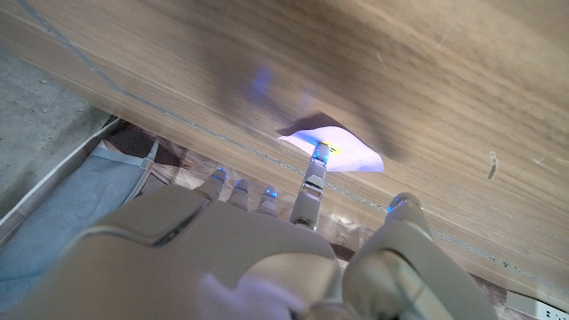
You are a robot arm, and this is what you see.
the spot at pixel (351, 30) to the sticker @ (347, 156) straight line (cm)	8
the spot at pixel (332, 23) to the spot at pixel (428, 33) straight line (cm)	3
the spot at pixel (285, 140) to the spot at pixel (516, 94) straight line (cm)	11
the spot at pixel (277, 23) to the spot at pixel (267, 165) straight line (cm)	15
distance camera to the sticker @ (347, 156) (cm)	13
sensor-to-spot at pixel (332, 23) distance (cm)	6
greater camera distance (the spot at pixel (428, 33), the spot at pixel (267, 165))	spot at pixel (267, 165)
